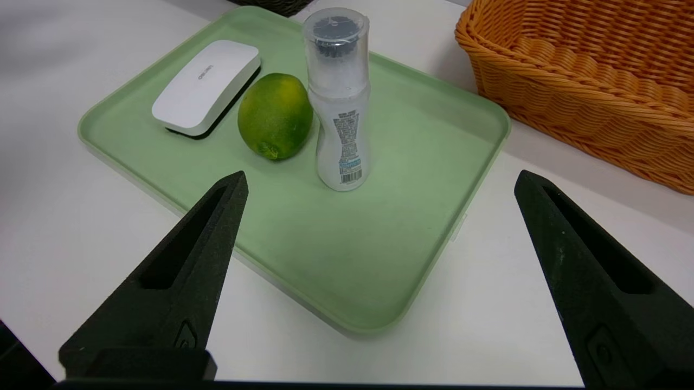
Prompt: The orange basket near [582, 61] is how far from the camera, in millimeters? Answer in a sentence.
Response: The camera sees the orange basket near [582, 61] at a depth of 389 mm.

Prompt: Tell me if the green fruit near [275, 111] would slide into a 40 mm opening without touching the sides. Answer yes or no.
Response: No

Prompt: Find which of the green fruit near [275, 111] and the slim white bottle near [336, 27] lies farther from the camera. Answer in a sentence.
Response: Of the green fruit near [275, 111] and the slim white bottle near [336, 27], the one sitting further away is the green fruit.

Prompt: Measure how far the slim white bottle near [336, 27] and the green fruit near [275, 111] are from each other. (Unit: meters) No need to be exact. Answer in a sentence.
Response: The vector from the slim white bottle near [336, 27] to the green fruit near [275, 111] has a length of 0.11 m.

